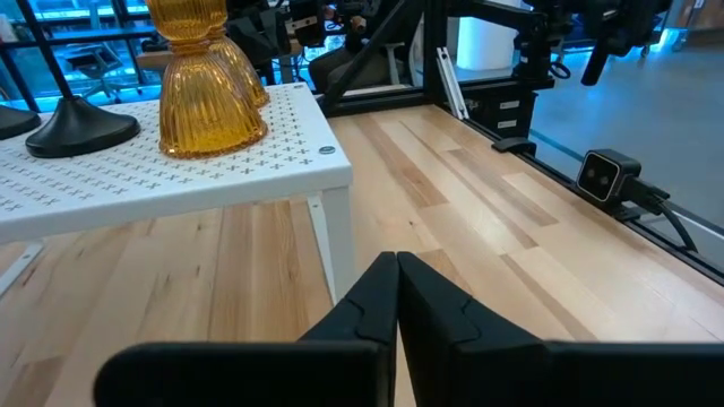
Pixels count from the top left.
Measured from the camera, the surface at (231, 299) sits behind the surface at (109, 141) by 6.9 cm.
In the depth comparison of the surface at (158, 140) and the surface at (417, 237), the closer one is the surface at (158, 140).
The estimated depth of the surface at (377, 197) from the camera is 46.2 cm.
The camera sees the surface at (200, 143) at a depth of 22.4 cm.
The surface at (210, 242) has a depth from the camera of 39.9 cm.
